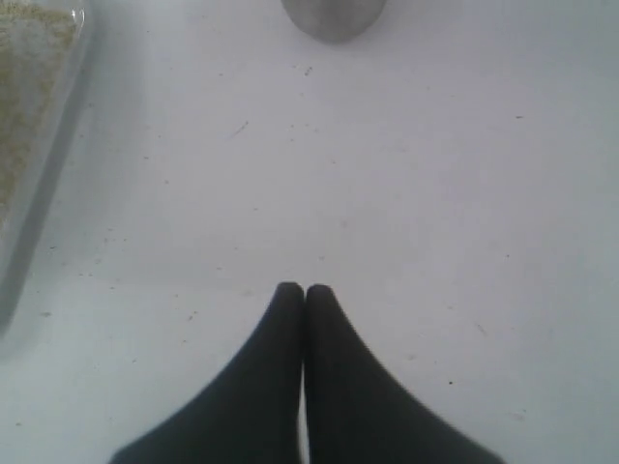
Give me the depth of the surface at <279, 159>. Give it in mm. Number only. 305
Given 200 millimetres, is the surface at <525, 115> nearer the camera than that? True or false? False.
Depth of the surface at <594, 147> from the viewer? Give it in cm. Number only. 28.7
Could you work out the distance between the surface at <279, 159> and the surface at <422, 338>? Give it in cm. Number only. 13.8
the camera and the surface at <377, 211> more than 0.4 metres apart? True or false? False.
